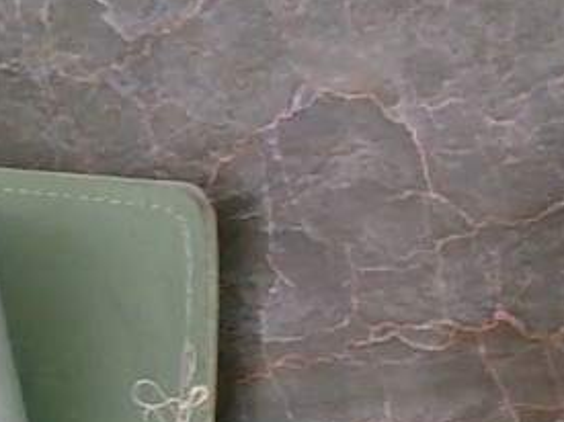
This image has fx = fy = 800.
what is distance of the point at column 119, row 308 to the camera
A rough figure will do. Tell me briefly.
In camera coordinates, the point at column 119, row 308 has a depth of 13 centimetres.
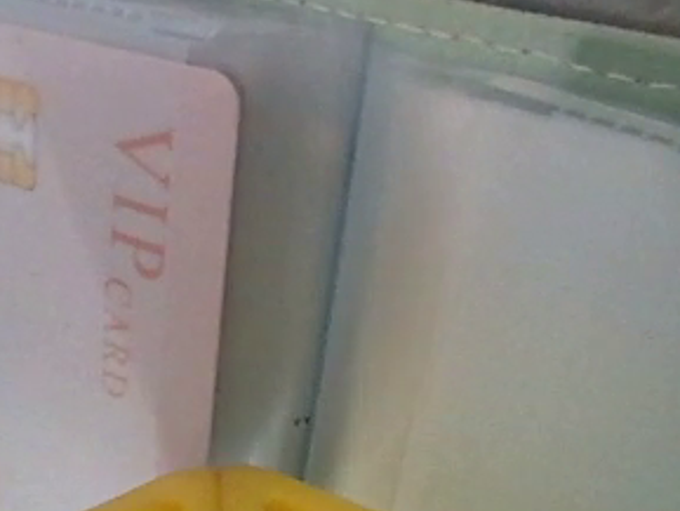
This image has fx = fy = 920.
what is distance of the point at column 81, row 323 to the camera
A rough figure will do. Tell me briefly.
In camera coordinates, the point at column 81, row 323 has a depth of 10 centimetres.
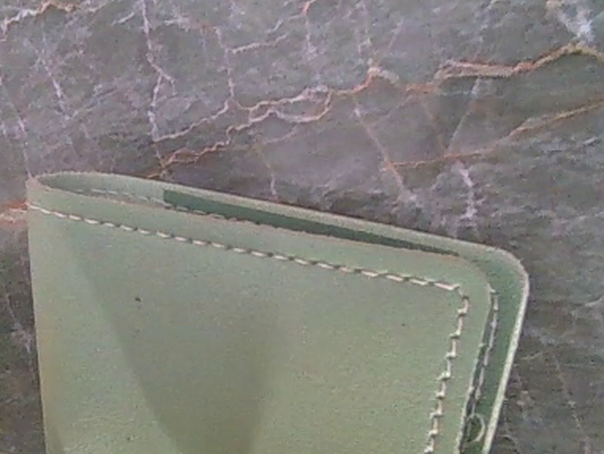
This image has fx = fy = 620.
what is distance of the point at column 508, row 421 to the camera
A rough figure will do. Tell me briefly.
In camera coordinates, the point at column 508, row 421 has a depth of 10 centimetres.
